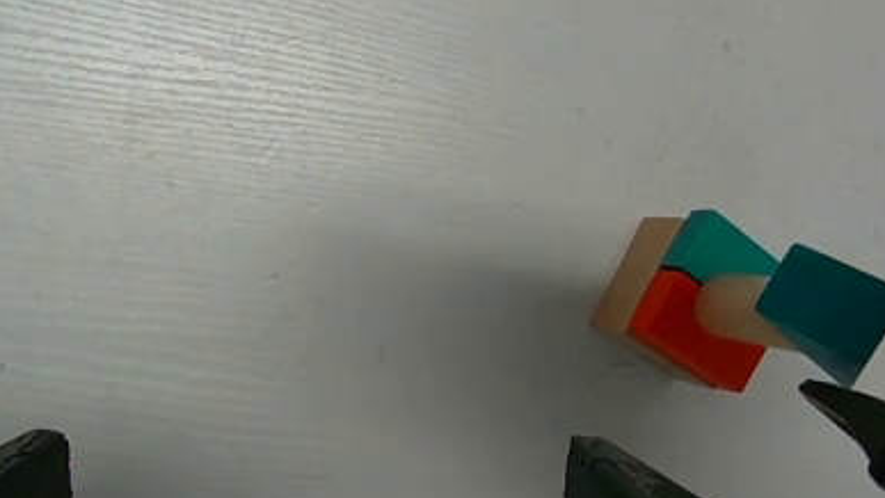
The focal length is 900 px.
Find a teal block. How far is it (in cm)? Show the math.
Position in the image: (831, 309)
Edge pixels: (773, 274), (879, 341)
Apparent span = sqrt((879 - 773)^2 + (341 - 274)^2) = 125 px
Real span: about 3.6 cm
Distance = focal length * real span / apparent span = 900 * 3.6 / 125 = 25.9 cm
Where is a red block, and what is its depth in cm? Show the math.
Position in the image: (664, 323)
Edge pixels: (644, 297), (756, 364)
Apparent span = sqrt((756 - 644)^2 + (364 - 297)^2) = 131 px
Real span: about 5.1 cm
Distance = focal length * real span / apparent span = 900 * 5.1 / 131 = 35.0 cm
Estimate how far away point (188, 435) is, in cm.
32.1
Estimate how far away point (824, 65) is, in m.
0.37
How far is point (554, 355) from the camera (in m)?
0.36
